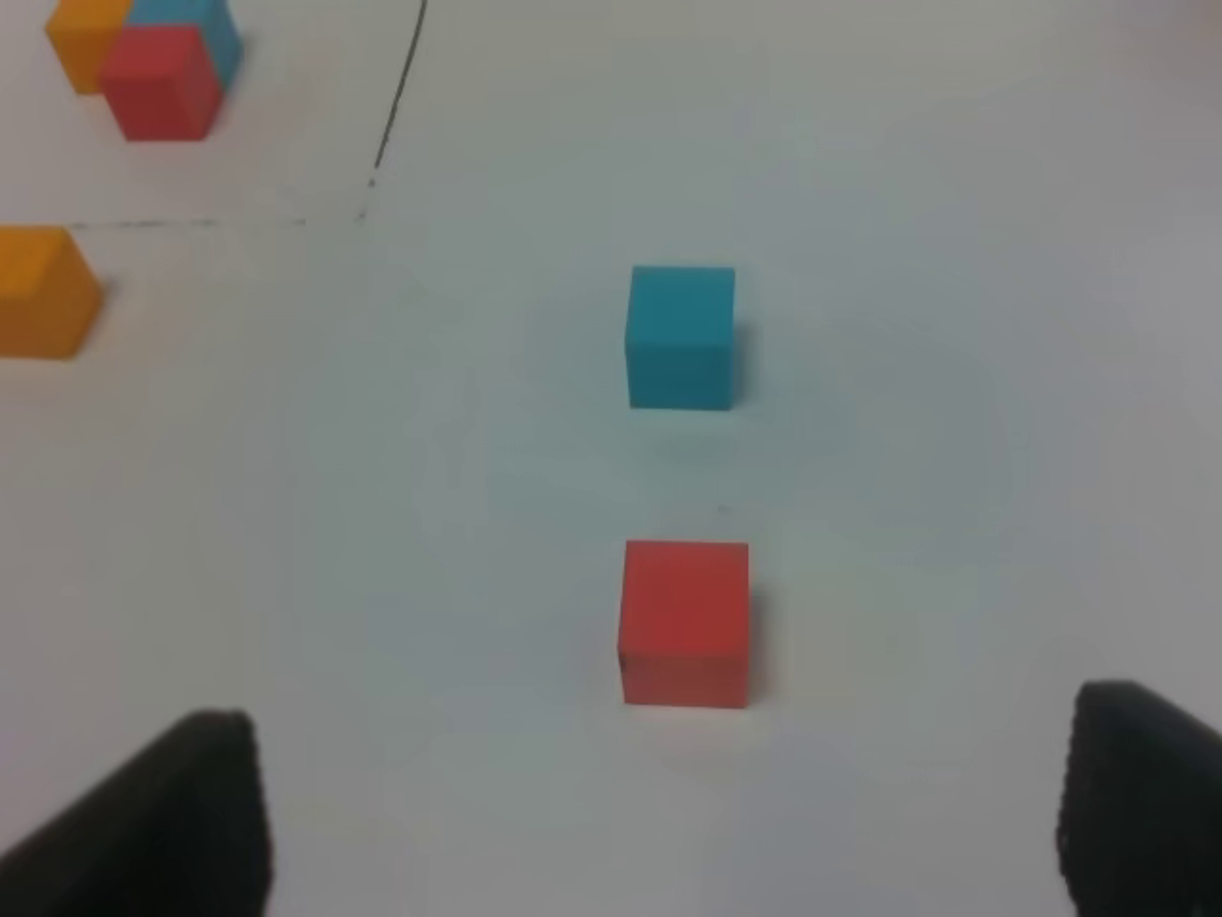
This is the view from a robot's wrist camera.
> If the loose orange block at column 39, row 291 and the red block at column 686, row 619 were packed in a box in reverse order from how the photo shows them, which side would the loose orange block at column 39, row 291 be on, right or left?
Right
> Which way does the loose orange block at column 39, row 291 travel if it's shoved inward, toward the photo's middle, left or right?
Right
